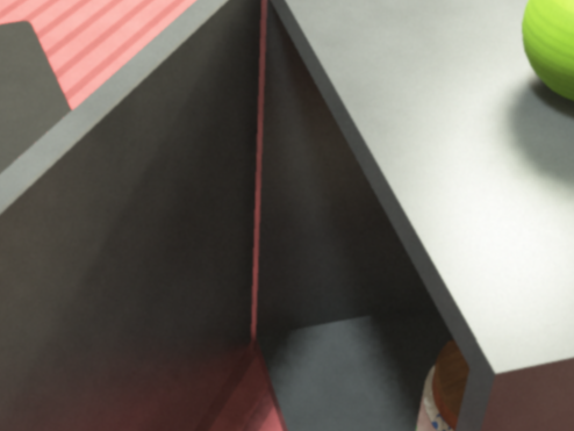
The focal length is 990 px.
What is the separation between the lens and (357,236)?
2.149 ft

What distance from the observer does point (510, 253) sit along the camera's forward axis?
0.353 meters

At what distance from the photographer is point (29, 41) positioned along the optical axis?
974 mm

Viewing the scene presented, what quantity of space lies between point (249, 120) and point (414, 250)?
0.222 m

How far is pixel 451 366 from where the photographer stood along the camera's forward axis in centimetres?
53.7

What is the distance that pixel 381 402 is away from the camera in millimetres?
653

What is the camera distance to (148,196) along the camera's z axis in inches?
18.53

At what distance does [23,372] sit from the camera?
41.2 cm

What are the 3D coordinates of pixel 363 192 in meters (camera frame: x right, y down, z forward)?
(0.048, -0.015, 0.631)

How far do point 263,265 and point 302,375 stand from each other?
0.081 meters

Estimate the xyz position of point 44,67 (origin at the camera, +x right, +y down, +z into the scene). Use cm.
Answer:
(-23.0, -14.0, 93.9)

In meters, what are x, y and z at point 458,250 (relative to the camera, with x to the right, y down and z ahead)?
(0.061, 0.012, 0.353)

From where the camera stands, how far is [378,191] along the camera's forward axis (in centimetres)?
39.4

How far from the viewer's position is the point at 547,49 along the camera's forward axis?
402 mm

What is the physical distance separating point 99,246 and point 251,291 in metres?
0.238

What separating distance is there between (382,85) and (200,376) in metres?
0.265
